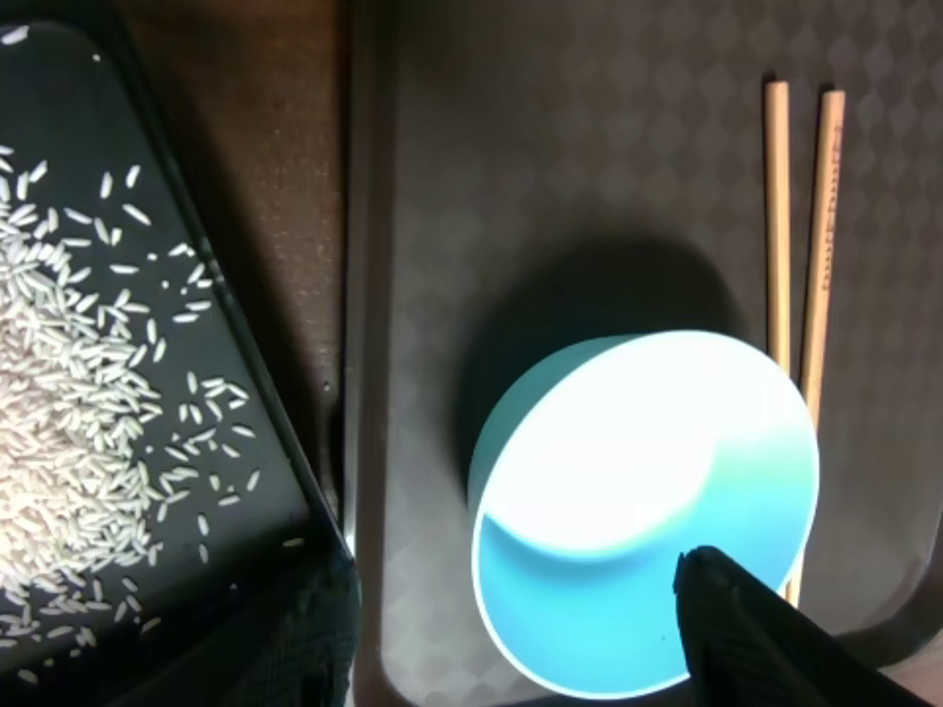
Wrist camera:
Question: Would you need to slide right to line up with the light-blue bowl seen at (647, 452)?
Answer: yes

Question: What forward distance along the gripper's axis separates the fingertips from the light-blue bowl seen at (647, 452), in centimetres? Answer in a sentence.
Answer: In the pointing direction, the distance still to close between the jaws and the light-blue bowl seen at (647, 452) is 12.8 centimetres.

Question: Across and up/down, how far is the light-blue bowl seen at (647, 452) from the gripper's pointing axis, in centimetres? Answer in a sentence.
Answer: The sideways and vertical offset from the gripper's axis to the light-blue bowl seen at (647, 452) is 5.0 centimetres to the right and 6.6 centimetres down.

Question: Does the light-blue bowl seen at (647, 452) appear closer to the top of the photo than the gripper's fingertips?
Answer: Yes.

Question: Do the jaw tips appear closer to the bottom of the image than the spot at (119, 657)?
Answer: No.

